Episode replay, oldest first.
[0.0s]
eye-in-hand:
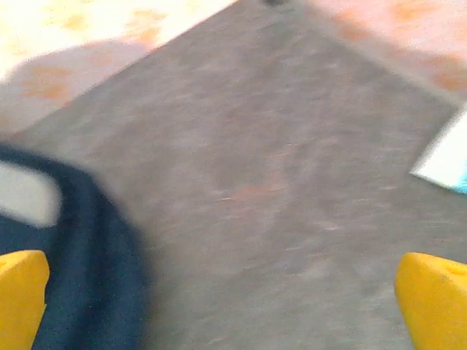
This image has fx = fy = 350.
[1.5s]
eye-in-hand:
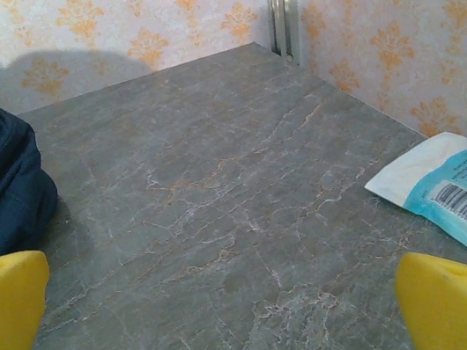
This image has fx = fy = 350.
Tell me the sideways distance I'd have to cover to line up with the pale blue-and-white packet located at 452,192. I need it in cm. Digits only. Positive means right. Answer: +14.2
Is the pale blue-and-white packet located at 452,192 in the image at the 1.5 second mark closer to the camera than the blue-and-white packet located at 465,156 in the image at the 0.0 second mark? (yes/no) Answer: Yes.
